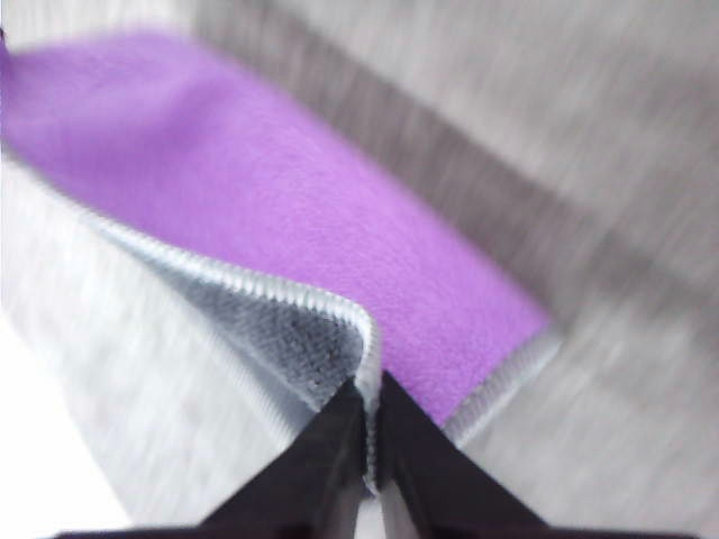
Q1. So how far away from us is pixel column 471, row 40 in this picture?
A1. 17.2 centimeters

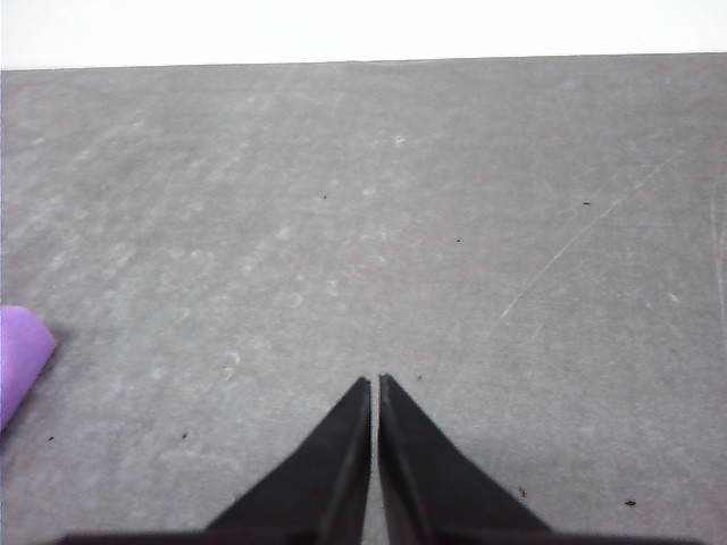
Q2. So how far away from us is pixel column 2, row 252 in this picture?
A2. 45.6 centimeters

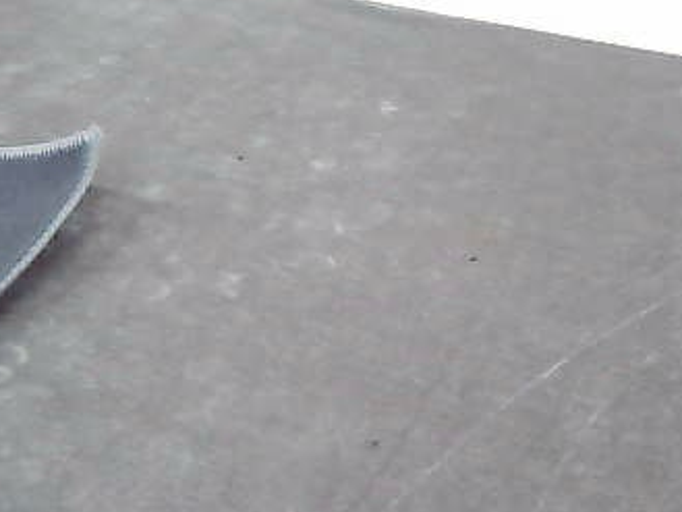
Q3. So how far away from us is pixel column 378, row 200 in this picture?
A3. 44.9 centimeters

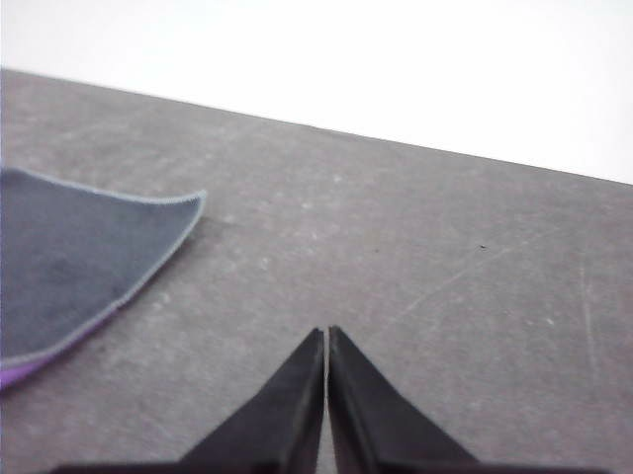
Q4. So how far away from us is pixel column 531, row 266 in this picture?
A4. 43.0 centimeters

